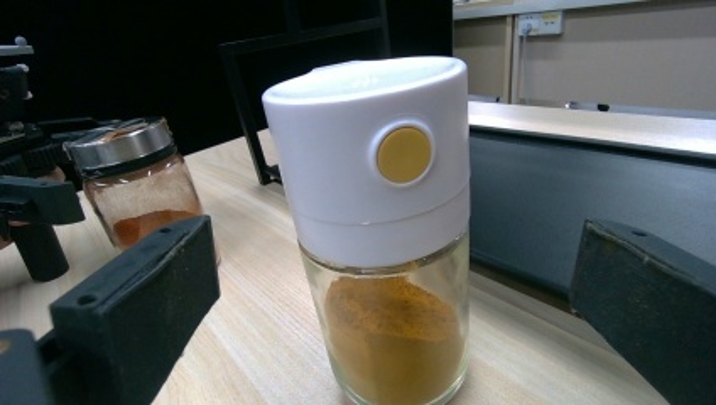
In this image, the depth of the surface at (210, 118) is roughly 108.3 cm.
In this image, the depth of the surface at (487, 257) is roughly 21.9 cm.
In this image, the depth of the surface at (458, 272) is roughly 12.3 cm.
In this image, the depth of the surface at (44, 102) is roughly 81.7 cm.
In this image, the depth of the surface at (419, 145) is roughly 9.3 cm.
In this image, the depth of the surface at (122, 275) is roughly 6.3 cm.
